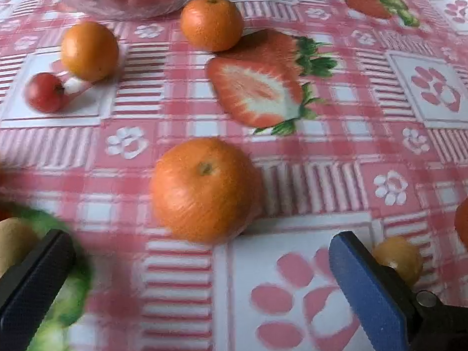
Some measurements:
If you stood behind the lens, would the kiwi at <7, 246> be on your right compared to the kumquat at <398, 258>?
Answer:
no
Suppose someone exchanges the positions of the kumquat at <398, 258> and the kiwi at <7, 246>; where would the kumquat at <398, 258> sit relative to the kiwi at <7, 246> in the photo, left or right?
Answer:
left
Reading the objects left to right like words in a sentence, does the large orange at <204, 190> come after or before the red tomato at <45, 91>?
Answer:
after
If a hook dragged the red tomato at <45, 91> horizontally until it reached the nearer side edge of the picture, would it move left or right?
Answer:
left
